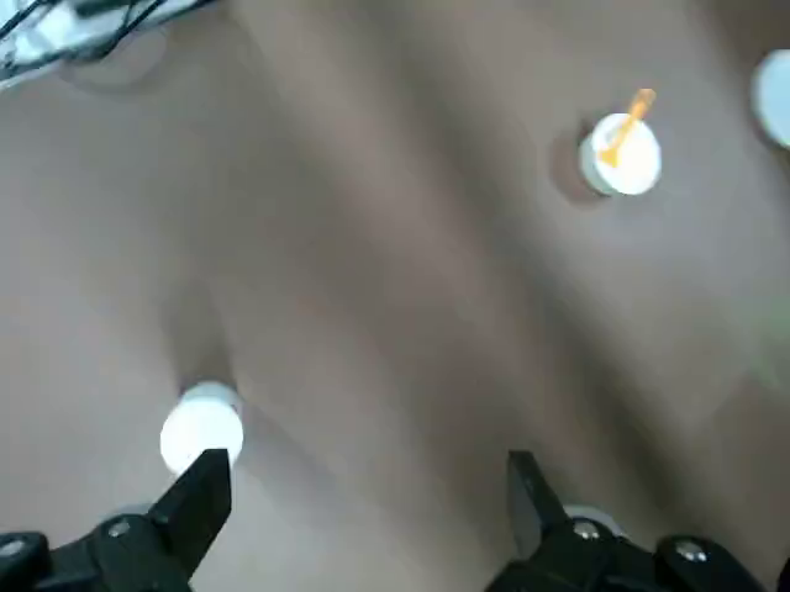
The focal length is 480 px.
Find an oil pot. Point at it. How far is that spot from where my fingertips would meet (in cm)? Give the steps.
Where the fingertips would meet: pixel (371, 458), depth ≈ 15.6 cm
Oil pot: pixel (201, 424), depth ≈ 38.5 cm
Forward = object depth - fingertip depth = 38.5 - 15.6 = 22.9 cm
Right of the fingertips ≈ -15.0 cm
Down from the fingertips ≈ 4.8 cm
Total distance = sqrt(forward^2 + right^2 + down^2) = sqrt(22.9^2 + (-15.0)^2 + 4.8^2) = 27.8 cm
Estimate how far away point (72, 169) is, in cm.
50.2
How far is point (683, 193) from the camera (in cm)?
80.6
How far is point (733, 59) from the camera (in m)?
0.885
